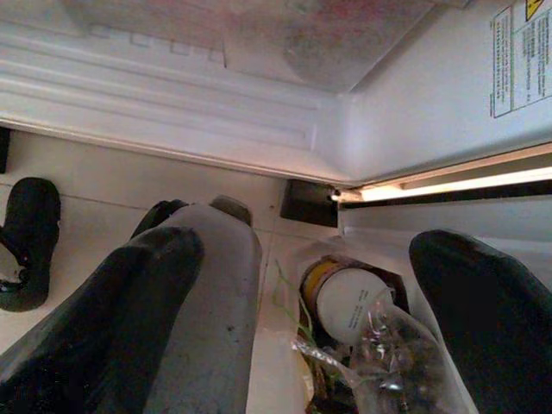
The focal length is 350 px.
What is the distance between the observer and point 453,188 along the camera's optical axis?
23.6cm

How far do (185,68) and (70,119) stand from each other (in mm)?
163

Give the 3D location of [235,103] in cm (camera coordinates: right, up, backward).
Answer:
(-4.8, 12.0, -41.8)

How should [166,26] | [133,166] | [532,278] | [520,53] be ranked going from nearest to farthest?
[532,278] < [520,53] < [166,26] < [133,166]

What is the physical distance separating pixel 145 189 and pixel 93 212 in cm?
9.9

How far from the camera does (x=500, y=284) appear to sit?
0.070 meters

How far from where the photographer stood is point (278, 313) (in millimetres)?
610

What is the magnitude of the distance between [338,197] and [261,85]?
0.684 ft

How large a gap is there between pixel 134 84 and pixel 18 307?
0.411 meters

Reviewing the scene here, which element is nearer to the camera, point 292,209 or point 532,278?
point 532,278

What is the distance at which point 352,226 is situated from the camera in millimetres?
476

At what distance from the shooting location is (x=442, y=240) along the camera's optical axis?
0.306 feet

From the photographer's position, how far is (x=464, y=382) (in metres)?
0.083

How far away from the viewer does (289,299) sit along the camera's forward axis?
1.988 ft

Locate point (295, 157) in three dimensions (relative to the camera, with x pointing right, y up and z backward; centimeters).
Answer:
(2.7, 6.1, -45.9)

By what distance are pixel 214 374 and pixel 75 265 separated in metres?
0.570

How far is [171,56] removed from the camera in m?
0.406

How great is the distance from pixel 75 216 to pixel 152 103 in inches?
10.57

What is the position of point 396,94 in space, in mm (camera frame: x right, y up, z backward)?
(116, 104, -330)

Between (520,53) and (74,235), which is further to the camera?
(74,235)

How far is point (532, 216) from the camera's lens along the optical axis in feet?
0.563

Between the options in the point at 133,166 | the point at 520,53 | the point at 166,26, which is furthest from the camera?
the point at 133,166

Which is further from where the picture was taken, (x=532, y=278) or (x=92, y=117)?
(x=92, y=117)
